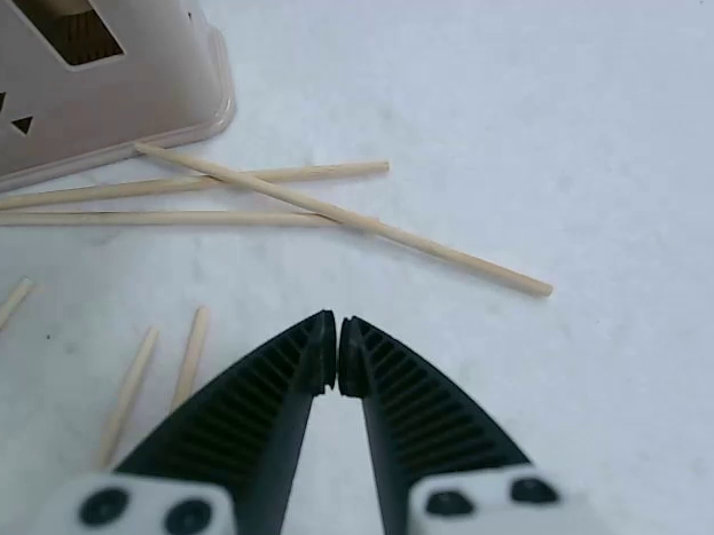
How far is the spot at pixel (331, 167) located from the spot at pixel (79, 223)? In cm, please. No need to be exact.
12 centimetres.
How far is the spot at pixel (69, 369) located from the spot at pixel (505, 435)? In cm, please. No need to be exact.
19 centimetres.
How far is the spot at pixel (460, 217) located from the spot at pixel (599, 385)? In cm, please. No need to be exact.
8 centimetres.
How far does the spot at pixel (69, 369) lie from the point of view of this shot? In cm, please. No need to be exact.
22 centimetres.
Estimate the camera's range to the spot at pixel (705, 240). In cm, please. No need to be exact.
20 centimetres.
how far away is the spot at pixel (331, 167) from the camera in this shot
In cm, please. No need to be exact.
24 centimetres.
What depth does the camera see the spot at pixel (79, 223) at? In cm, please. No need to be exact.
24 centimetres.
